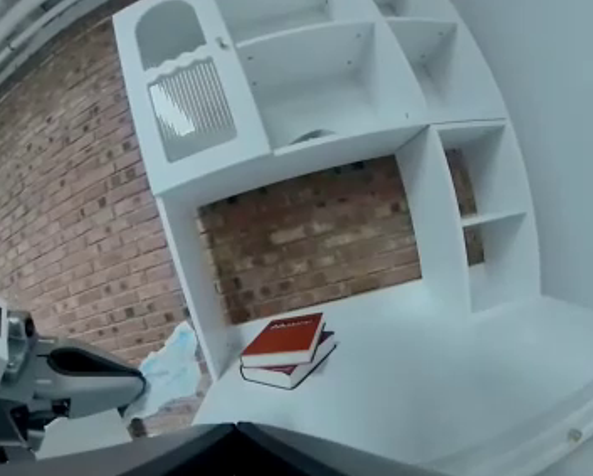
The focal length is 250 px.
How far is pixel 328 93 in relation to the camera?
0.854m

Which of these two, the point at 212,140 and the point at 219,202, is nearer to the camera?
the point at 212,140

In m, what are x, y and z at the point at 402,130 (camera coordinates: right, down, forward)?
(0.268, -0.273, 0.643)

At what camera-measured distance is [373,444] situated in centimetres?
29.1

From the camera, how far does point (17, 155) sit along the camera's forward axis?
0.822m

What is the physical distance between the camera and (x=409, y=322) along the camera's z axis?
0.699m

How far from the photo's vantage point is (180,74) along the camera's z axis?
0.582 metres

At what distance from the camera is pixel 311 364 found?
1.787 feet

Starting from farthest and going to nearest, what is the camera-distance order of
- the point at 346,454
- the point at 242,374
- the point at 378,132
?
the point at 378,132, the point at 242,374, the point at 346,454

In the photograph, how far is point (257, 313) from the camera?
0.882m

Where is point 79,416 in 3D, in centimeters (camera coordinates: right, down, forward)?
(-17.2, 13.8, 12.3)

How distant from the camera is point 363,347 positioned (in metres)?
0.611

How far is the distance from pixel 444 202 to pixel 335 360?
0.487m

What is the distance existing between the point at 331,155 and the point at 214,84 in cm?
35.0

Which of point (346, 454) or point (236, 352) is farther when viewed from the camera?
point (236, 352)

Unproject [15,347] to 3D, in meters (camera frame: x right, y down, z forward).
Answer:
(-0.215, 0.073, 0.110)

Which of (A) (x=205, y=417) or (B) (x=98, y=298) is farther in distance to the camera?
(B) (x=98, y=298)

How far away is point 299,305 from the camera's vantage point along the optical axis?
89.3 centimetres

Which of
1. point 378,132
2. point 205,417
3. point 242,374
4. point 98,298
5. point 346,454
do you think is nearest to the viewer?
point 346,454

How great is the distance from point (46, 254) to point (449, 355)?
1510 millimetres

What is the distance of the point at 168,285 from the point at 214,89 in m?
0.669

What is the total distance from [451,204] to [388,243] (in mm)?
314

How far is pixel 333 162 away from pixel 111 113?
894mm
